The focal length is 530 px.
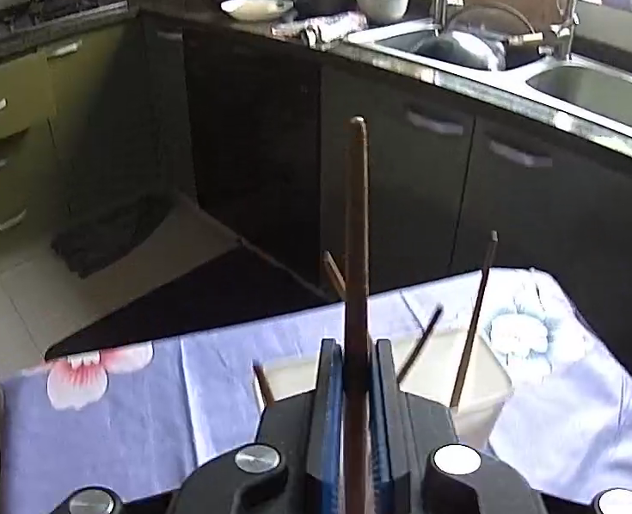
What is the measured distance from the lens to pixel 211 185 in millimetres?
1775

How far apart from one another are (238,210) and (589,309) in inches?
45.04

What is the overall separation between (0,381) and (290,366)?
1.283 ft

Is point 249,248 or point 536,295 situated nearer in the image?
point 536,295

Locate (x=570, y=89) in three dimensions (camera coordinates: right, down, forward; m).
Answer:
(0.601, -0.392, 1.107)

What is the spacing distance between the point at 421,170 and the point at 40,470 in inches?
34.98

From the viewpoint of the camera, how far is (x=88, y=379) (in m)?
0.488

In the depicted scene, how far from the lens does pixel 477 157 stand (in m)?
0.943

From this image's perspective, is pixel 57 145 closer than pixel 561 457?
No

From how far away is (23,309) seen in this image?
1.580m

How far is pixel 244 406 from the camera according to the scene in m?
0.470

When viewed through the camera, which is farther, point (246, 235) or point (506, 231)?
point (246, 235)

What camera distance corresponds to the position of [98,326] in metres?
1.534

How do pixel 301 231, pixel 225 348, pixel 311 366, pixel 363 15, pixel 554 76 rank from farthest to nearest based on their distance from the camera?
pixel 301 231
pixel 363 15
pixel 554 76
pixel 225 348
pixel 311 366

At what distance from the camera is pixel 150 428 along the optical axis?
448mm

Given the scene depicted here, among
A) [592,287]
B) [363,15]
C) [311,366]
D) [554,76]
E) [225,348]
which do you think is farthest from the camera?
[363,15]

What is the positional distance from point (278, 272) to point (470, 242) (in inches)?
31.68

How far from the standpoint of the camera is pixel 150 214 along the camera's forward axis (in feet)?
6.416

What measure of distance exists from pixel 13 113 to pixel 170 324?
81.1cm

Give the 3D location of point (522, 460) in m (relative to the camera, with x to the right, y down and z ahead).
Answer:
(0.176, 0.179, 0.412)

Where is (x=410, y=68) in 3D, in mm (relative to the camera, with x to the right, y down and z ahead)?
(185, -374, 994)

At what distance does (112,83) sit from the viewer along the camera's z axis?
1671 millimetres

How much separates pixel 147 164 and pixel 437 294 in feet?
5.299
